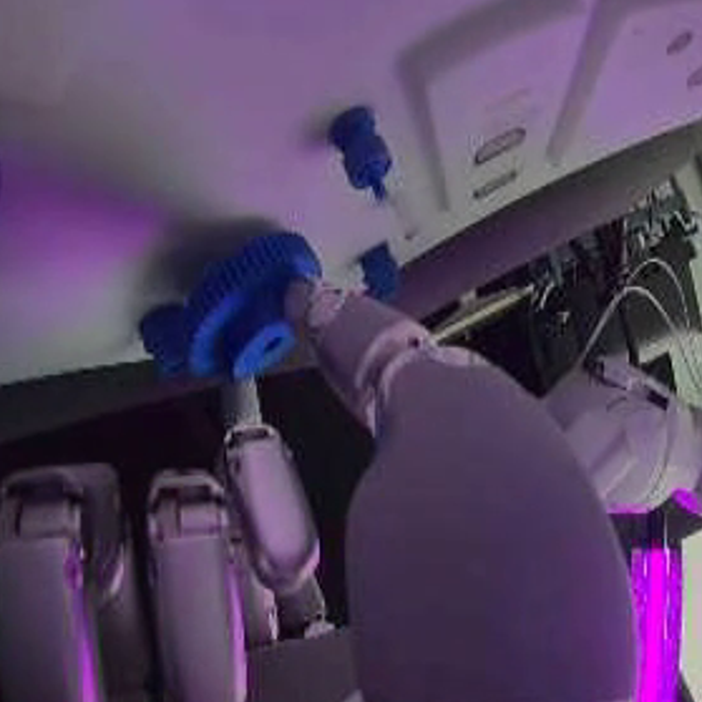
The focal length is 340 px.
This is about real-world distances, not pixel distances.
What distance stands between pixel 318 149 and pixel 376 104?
0.069ft

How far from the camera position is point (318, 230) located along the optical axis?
5.95 inches

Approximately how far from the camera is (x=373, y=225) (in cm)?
17.3

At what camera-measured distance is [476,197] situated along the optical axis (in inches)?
7.16

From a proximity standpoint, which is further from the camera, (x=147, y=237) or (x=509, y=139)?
(x=509, y=139)

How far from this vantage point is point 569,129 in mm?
137

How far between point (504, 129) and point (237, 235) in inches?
4.26

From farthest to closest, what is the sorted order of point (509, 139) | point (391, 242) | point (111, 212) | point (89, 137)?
point (391, 242), point (509, 139), point (111, 212), point (89, 137)

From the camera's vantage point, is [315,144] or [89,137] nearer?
[89,137]

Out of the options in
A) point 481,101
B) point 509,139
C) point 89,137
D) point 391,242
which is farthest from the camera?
point 391,242

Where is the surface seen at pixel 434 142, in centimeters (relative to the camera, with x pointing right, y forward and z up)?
(3.0, 11.7, 6.2)

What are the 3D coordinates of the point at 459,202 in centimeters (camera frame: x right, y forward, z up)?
(5.9, 18.1, 6.7)

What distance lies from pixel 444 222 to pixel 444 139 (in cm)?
10.0

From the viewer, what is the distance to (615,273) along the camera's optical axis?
25.80 inches

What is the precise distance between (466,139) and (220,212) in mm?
91

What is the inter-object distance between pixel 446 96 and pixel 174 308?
0.121m

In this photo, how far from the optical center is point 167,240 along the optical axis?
0.101 metres

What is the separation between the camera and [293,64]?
2.78 inches

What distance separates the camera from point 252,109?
0.077 meters

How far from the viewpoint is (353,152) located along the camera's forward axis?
0.097 metres

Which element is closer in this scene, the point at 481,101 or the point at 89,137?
the point at 89,137

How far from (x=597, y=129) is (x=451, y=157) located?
0.322 feet

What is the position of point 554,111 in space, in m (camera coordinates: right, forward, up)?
(0.084, 0.120, 0.084)
